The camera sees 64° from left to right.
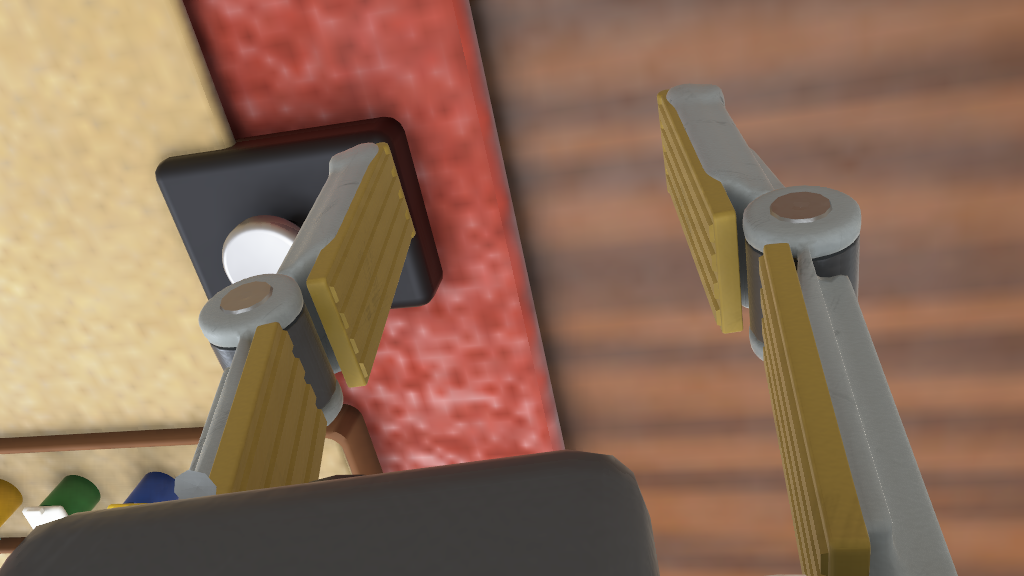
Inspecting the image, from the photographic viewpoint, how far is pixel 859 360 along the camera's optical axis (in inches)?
4.06

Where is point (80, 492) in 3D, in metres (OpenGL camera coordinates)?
(-0.267, -0.126, -0.503)

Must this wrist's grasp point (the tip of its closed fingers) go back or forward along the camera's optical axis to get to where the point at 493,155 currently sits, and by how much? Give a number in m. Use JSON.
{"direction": "forward", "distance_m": 0.204}

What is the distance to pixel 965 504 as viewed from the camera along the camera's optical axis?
0.459 m

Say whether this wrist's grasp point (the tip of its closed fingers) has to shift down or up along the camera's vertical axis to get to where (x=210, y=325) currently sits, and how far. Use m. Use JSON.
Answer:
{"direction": "down", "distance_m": 0.024}

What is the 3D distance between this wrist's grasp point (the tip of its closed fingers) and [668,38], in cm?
21.7

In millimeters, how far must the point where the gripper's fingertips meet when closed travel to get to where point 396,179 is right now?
33

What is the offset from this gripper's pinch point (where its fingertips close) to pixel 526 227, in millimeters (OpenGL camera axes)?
(4, 13, -244)

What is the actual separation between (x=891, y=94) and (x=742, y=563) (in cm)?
30.1

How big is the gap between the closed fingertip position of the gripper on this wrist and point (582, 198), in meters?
0.234

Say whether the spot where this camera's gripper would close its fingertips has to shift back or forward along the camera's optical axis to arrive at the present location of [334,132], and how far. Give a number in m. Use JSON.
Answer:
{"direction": "forward", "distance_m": 0.192}

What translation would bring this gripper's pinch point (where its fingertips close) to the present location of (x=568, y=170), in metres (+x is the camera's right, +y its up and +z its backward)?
(0.024, 0.039, -0.225)

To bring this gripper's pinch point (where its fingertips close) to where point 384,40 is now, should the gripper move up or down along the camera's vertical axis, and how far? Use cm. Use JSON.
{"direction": "up", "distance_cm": 8.9}

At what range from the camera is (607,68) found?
36.8 centimetres

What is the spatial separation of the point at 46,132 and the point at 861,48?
0.374 m

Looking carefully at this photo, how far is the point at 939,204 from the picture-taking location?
14.77 inches

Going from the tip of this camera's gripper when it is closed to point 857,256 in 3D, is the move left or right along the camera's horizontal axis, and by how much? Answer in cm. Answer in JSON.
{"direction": "right", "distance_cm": 4.8}

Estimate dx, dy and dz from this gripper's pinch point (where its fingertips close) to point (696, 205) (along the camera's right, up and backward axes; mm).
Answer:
(28, -4, 31)

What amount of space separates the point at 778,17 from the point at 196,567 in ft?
1.176

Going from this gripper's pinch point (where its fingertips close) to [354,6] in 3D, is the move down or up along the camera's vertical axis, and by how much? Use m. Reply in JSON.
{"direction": "up", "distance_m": 0.102}
